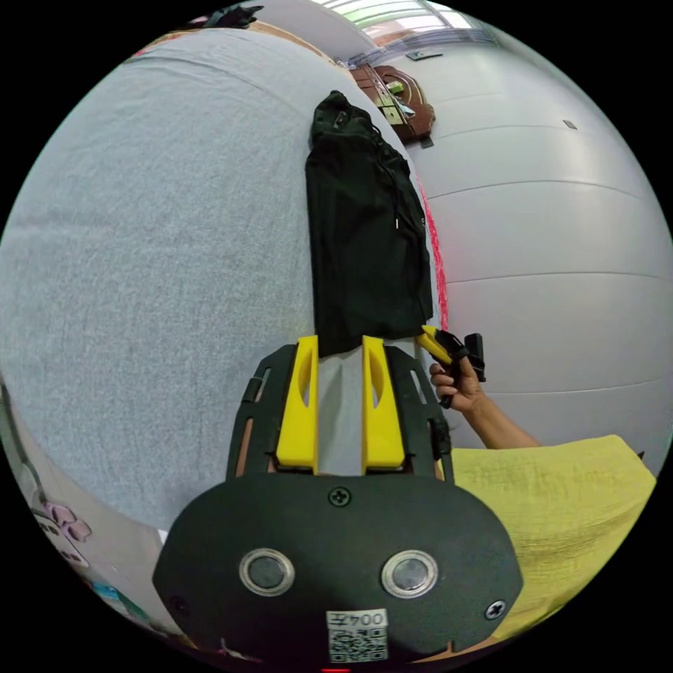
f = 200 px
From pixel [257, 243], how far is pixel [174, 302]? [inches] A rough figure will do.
Roughly 3 inches in a straight line.
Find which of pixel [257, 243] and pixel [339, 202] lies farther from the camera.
It's pixel [339, 202].
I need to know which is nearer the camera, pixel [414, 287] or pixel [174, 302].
I'd say pixel [174, 302].
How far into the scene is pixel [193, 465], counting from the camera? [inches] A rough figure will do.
I'd say 4 inches.
